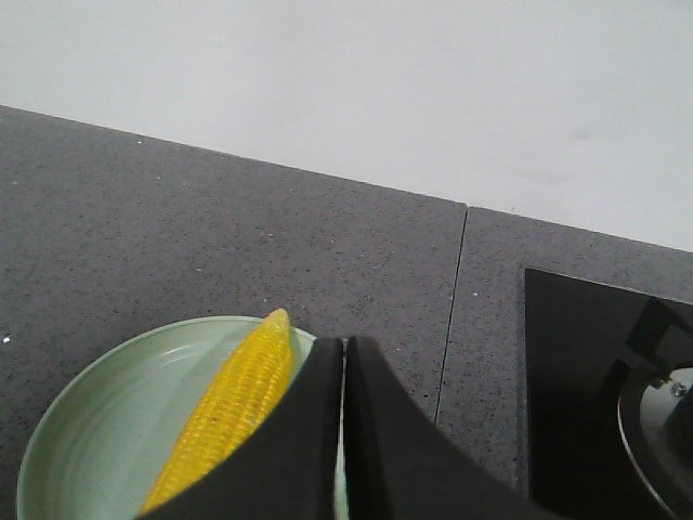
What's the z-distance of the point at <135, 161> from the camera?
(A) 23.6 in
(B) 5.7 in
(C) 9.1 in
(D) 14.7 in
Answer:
(A) 23.6 in
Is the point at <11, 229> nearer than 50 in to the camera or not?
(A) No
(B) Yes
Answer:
(B) Yes
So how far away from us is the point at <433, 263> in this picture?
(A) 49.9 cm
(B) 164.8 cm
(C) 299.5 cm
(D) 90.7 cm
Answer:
(A) 49.9 cm
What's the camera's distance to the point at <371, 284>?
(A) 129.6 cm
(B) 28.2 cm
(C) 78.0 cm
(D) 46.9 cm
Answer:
(D) 46.9 cm
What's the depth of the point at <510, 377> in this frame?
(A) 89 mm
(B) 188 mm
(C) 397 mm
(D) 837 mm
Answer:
(C) 397 mm
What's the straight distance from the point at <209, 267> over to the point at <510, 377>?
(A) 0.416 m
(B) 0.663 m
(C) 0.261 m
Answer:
(C) 0.261 m
